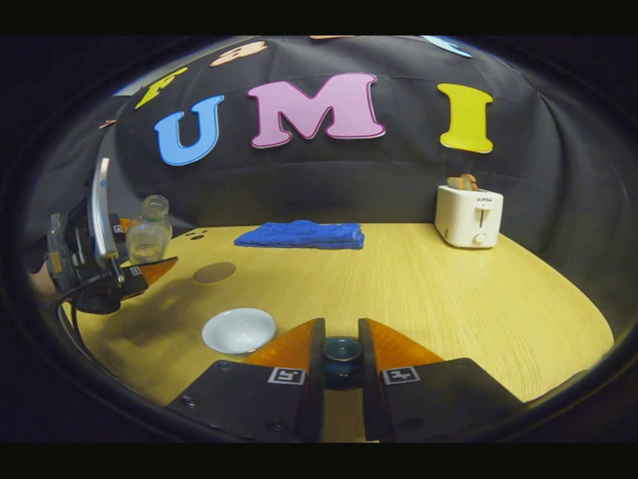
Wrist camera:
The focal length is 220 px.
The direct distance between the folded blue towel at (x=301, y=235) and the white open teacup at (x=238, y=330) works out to 373 mm.
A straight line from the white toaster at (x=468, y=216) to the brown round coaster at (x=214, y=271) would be 618 mm long.
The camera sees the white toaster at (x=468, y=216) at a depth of 411 mm.
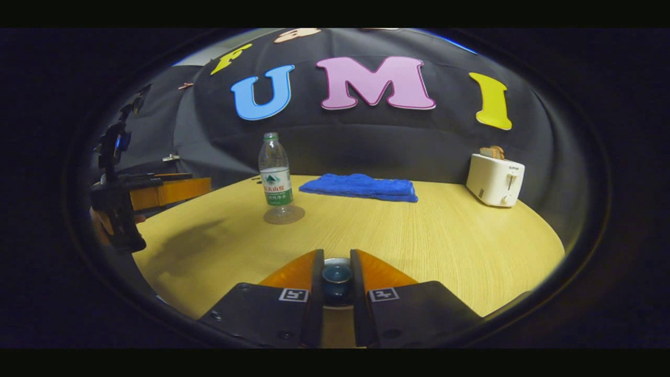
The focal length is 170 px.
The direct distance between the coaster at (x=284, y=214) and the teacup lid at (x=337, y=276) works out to 310 mm.
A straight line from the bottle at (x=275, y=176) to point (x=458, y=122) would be 620 mm long.
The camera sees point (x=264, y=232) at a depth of 316 mm.
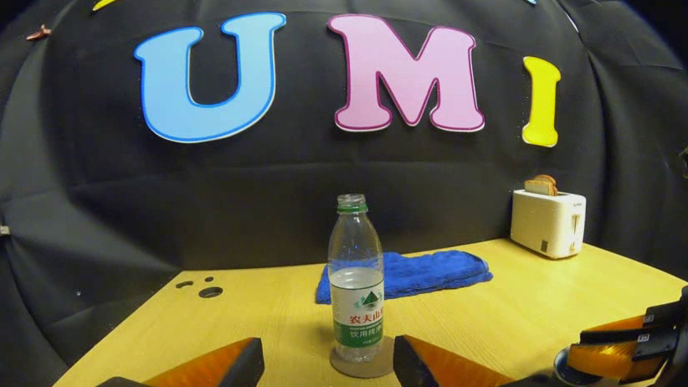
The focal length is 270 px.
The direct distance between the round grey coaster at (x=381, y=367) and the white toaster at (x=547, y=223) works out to 515 mm.
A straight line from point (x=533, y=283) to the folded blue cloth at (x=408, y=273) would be 251 mm long.
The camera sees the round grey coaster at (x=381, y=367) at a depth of 247 mm.
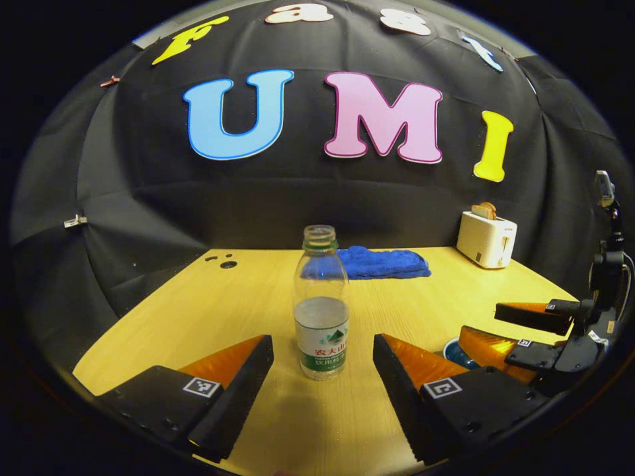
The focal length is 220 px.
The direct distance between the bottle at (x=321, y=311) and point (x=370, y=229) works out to 495 mm.
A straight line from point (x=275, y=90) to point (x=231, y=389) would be 666 mm long.
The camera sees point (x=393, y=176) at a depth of 566 mm.
